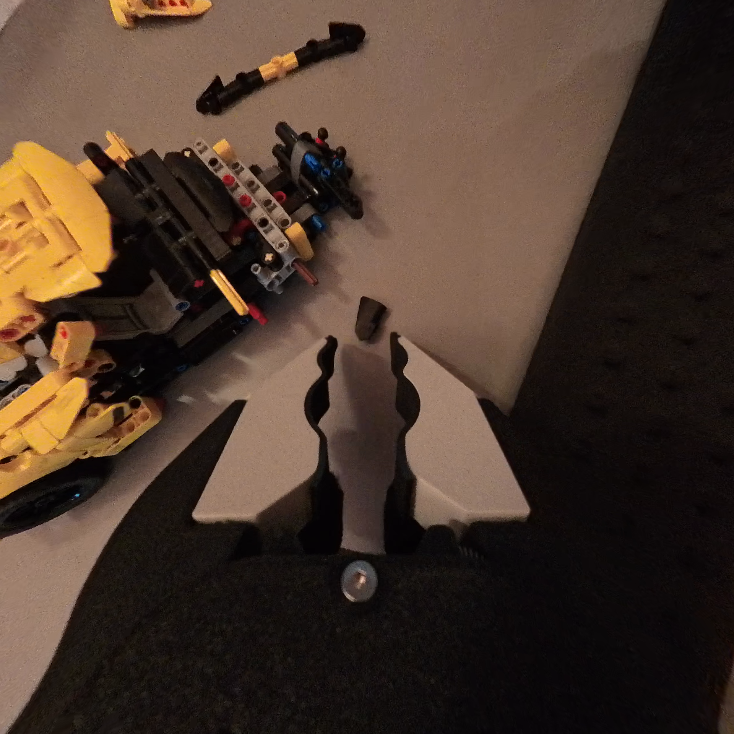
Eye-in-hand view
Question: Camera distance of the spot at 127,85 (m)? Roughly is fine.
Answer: 0.21 m

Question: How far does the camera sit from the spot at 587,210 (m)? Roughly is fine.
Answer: 0.16 m

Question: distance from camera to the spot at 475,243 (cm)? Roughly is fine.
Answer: 17 cm

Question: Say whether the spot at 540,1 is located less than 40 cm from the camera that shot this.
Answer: Yep

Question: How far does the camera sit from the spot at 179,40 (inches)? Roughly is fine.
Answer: 8 in

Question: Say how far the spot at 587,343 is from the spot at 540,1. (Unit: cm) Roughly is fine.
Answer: 22 cm

